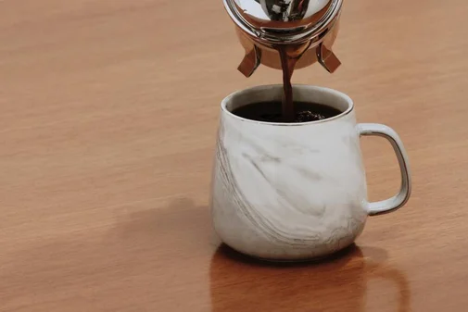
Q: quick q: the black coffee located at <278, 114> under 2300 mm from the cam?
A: yes
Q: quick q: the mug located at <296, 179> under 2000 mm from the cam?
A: yes
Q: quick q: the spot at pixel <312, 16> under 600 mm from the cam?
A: no
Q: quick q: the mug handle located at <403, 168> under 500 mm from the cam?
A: no
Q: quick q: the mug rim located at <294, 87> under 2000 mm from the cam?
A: yes
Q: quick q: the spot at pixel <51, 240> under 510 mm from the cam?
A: no
